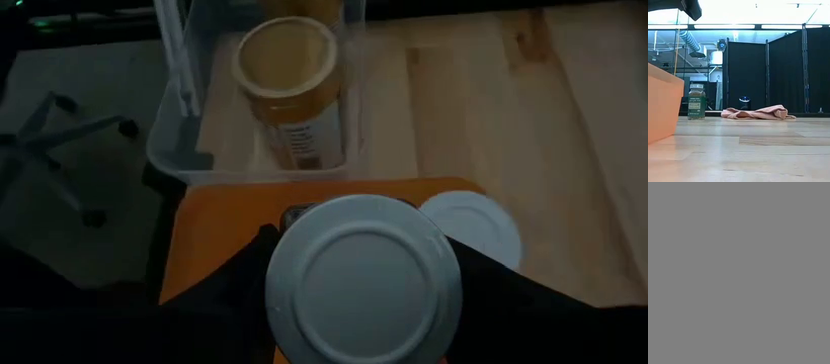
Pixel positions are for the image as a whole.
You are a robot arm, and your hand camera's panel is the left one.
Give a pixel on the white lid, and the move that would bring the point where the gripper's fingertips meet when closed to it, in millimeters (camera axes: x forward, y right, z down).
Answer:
(278, 265), offset (-33, -21, 0)

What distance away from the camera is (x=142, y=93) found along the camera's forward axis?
1.43m

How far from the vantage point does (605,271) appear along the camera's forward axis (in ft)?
0.73

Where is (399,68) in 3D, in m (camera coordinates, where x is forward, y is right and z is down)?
(0.315, 0.070, -0.110)

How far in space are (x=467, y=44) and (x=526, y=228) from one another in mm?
186

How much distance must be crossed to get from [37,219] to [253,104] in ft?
4.82

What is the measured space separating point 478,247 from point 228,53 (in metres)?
0.31

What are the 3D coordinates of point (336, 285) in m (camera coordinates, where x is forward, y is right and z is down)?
(0.074, 0.002, 0.023)

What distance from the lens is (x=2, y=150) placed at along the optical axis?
116.0cm

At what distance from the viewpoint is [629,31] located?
304 mm

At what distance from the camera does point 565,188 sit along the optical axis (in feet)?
0.82

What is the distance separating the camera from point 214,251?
25.0cm

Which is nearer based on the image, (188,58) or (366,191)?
(366,191)

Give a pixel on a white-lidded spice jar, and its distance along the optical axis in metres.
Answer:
[364, 279], 0.074 metres

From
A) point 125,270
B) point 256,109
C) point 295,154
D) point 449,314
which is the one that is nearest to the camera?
point 449,314

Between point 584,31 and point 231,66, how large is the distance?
0.35 meters

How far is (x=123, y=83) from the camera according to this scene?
57.95 inches

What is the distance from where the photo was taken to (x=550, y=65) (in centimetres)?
29.8
